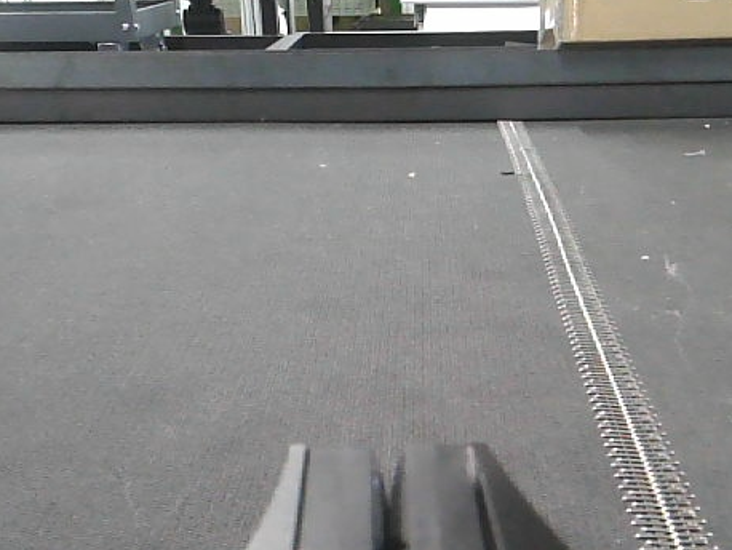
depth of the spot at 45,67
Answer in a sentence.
From where the picture was taken, the spot at 45,67 is about 36.5 in away.
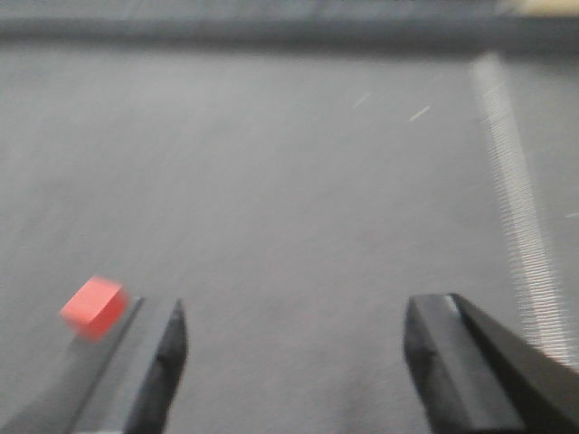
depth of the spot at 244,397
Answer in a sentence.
From where the picture was taken, the spot at 244,397 is about 14.0 in away.
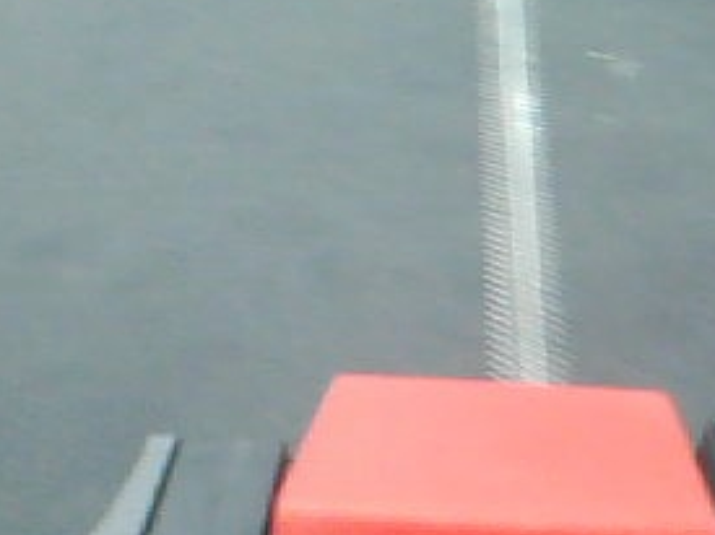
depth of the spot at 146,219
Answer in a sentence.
From where the picture was taken, the spot at 146,219 is about 25.2 in away.
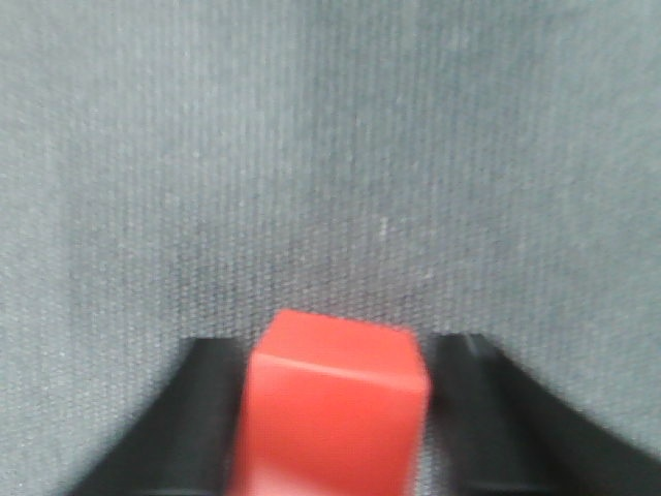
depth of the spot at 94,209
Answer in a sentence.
From where the picture was taken, the spot at 94,209 is about 5.1 in away.
